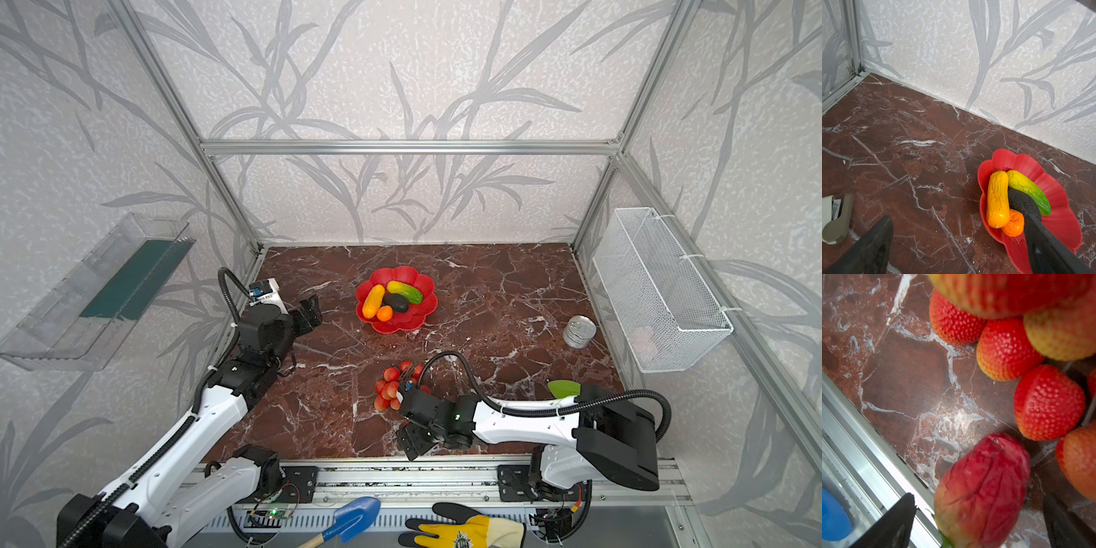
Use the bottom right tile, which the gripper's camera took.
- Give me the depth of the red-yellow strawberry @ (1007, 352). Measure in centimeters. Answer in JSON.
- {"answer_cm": 7.7}
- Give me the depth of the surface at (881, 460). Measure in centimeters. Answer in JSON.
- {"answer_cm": 16.0}
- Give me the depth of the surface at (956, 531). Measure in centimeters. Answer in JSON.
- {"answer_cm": 7.6}
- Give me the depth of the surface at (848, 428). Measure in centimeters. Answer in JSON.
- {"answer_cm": 17.6}
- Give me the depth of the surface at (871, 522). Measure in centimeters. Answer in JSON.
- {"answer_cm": 16.5}
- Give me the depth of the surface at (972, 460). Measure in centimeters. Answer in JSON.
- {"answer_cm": 8.8}
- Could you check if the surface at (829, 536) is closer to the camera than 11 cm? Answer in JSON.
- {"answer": false}
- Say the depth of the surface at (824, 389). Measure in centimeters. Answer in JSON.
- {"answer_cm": 18.7}
